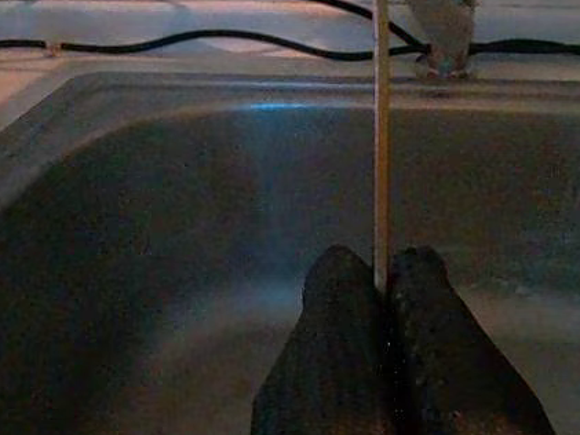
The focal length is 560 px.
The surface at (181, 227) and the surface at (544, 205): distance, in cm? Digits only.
25.2
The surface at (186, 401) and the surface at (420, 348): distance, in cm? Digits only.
33.5
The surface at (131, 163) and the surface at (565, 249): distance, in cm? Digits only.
30.7
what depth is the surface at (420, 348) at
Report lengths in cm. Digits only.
6.8
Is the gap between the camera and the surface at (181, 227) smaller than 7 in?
Nope.
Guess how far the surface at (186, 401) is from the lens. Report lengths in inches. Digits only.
14.7
